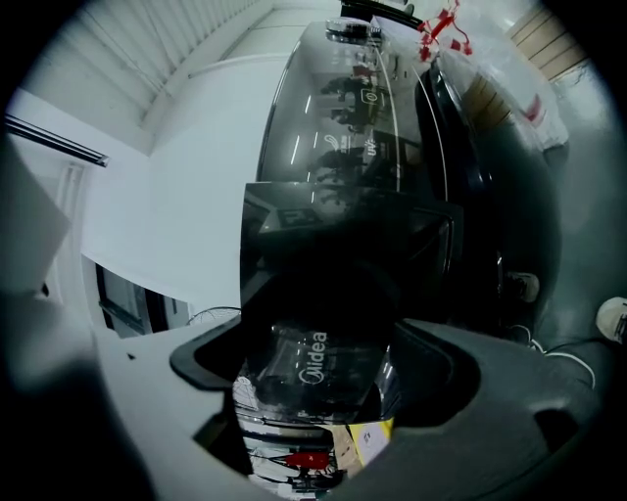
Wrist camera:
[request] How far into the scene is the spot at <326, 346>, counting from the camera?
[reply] Roughly 2.9 in.
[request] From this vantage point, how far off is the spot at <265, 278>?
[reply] Roughly 3.0 in.
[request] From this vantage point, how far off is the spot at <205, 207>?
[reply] 33.3 in.
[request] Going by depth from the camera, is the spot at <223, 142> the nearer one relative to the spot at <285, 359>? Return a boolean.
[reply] False
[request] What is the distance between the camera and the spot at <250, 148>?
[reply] I'd estimate 33.4 in.
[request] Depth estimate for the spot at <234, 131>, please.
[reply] 33.0 in, roughly.
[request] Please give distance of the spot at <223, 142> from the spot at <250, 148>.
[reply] 9.3 in
